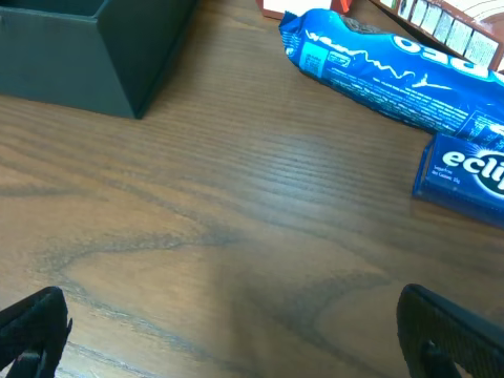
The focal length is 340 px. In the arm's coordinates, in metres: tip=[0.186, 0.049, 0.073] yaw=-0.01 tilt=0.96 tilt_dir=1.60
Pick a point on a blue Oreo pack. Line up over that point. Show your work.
Blue Oreo pack: pixel (410, 72)
Spot straight below the gripper: (235, 345)
Error right in the picture ≈ 0.106 m
Error up in the picture ≈ 0.144 m
Picture right, in the arm's axes = (cos(yaw), sin(yaw)) = (cos(-0.01), sin(-0.01)) = (1.000, -0.010)
Picture up, in the arm's axes = (-sin(yaw), cos(yaw)) = (0.010, 1.000)
Move = error right * picture right + error up * picture up = 0.106 * (1.000, -0.010) + 0.144 * (0.010, 1.000) = (0.107, 0.143) m
Target = tip + move = (0.186, 0.049) + (0.107, 0.143) = (0.293, 0.192) m
Length of the move = sqrt(0.107^2 + 0.143^2) = 0.179 m
Lined up already (within 0.02 m)? 0.179 >= 0.02, so no
